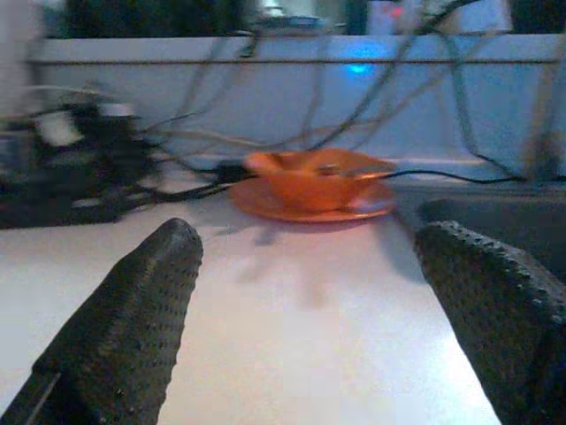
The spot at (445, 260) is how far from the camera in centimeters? About 8.8 cm
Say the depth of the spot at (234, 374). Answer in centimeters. About 19.8 cm
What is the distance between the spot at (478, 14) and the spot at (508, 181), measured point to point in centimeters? About 27.1 cm
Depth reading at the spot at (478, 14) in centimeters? About 51.7 cm
